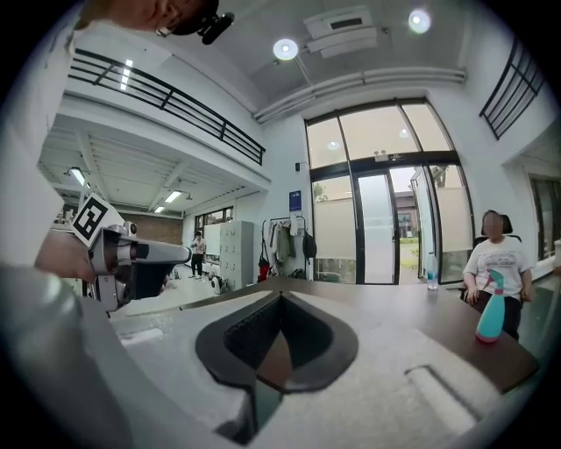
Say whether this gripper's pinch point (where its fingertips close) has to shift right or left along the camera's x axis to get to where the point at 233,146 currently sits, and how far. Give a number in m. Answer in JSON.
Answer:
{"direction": "left", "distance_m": 1.071}

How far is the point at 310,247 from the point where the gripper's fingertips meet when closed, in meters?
2.251

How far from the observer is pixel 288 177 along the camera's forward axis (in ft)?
9.764

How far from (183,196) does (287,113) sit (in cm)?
422.0

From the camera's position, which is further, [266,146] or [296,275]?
[266,146]

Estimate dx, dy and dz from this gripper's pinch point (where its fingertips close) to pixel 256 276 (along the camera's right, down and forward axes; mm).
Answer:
(-672, 1260, 3172)

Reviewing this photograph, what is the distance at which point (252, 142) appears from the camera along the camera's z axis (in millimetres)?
3015

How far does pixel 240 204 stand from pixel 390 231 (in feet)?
12.197

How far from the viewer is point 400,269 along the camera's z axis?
6.538 ft

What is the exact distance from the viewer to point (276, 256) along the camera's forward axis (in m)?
2.510

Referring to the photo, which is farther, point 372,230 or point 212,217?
point 212,217

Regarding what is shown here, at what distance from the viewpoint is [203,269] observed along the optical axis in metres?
4.565

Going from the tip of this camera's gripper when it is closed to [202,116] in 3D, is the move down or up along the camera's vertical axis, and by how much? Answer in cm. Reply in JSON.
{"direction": "up", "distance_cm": 215.3}

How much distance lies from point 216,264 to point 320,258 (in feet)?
12.023

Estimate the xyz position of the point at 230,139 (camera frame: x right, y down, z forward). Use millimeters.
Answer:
(-1133, -1861, 2463)

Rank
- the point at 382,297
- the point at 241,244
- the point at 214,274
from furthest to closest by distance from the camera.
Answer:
the point at 214,274 → the point at 241,244 → the point at 382,297

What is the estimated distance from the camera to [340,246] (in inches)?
102.39

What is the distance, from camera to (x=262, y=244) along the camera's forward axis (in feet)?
9.647

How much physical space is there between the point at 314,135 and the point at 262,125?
172.5 cm

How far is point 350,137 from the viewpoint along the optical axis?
2564 millimetres

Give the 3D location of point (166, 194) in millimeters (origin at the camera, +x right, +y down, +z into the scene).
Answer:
(-3647, -996, 3312)

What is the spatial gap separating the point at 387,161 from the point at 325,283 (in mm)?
2745

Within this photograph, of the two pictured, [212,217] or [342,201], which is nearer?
[342,201]

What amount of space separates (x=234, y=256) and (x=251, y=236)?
65.0cm

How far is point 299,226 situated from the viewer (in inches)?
104.27

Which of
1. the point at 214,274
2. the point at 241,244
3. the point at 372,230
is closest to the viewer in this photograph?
the point at 372,230

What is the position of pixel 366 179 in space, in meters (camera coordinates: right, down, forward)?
(1.736, -0.964, 2.390)
